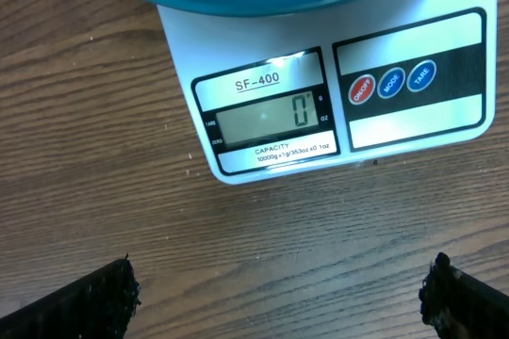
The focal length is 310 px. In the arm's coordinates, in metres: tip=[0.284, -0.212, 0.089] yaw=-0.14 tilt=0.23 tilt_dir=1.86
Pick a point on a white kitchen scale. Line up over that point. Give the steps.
White kitchen scale: at (352, 81)
Spot straight below the gripper: (301, 186)
Error right in the picture ≈ 0.026 m
Error up in the picture ≈ 0.061 m
Picture right, in the arm's axes = (cos(yaw), sin(yaw)) = (cos(-0.14), sin(-0.14)) = (0.990, -0.140)
Picture up, in the arm's axes = (-sin(yaw), cos(yaw)) = (0.140, 0.990)
Move = error right * picture right + error up * picture up = 0.026 * (0.990, -0.140) + 0.061 * (0.140, 0.990) = (0.034, 0.057) m
Target = tip + move = (0.284, -0.212) + (0.034, 0.057) = (0.318, -0.155) m
Distance to move = sqrt(0.034^2 + 0.057^2) = 0.066 m
Already lined up (within 0.02 m)? 0.066 >= 0.02, so no
